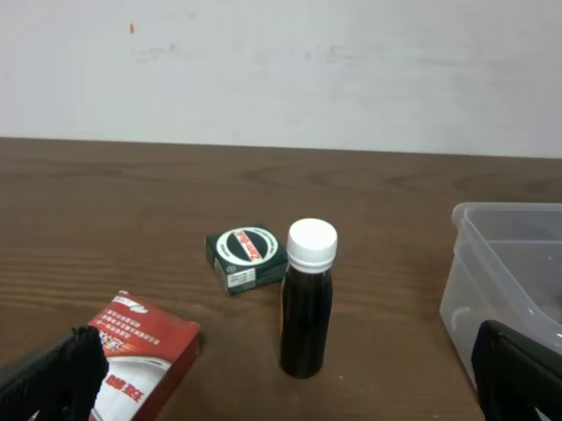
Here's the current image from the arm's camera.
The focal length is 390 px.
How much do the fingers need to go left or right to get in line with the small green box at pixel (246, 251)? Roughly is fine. 0.03 meters left
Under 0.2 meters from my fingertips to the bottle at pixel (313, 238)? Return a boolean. true
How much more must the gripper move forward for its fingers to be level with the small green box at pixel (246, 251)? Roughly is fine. 0.23 meters
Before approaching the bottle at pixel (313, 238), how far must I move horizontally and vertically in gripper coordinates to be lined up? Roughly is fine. 0.02 meters right, 0.05 meters down
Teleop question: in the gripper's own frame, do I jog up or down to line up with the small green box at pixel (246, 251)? down
